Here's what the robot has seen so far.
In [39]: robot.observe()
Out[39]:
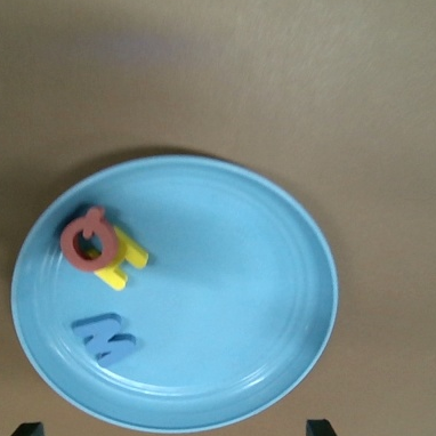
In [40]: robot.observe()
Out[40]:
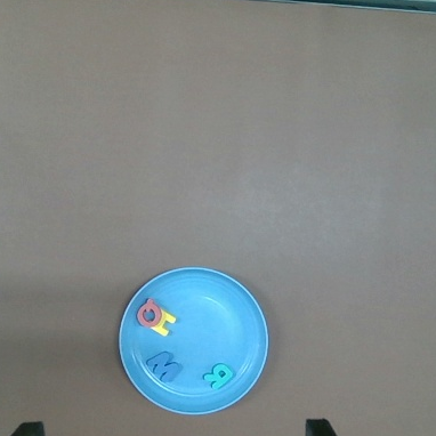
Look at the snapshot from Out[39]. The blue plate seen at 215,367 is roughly eight inches across.
